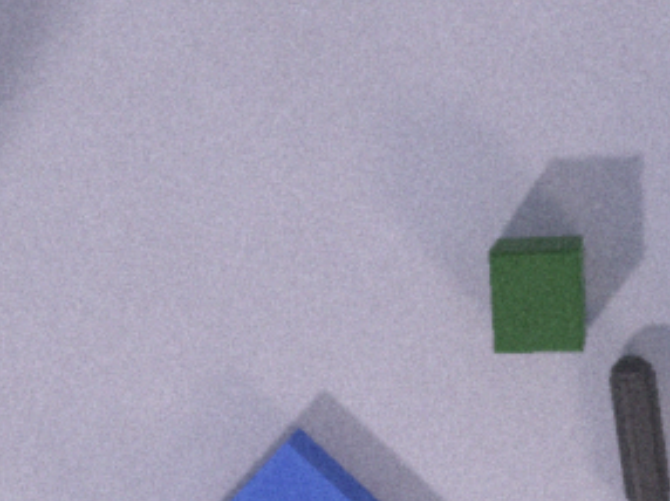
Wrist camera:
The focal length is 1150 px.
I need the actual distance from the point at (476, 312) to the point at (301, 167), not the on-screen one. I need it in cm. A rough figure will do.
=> 7 centimetres
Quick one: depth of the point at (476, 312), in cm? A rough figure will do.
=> 34 centimetres
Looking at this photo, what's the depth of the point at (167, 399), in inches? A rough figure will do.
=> 15 inches
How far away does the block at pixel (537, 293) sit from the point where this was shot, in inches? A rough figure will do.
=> 12 inches
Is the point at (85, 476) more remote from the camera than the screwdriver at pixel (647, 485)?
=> Yes
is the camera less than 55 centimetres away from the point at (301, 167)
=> Yes
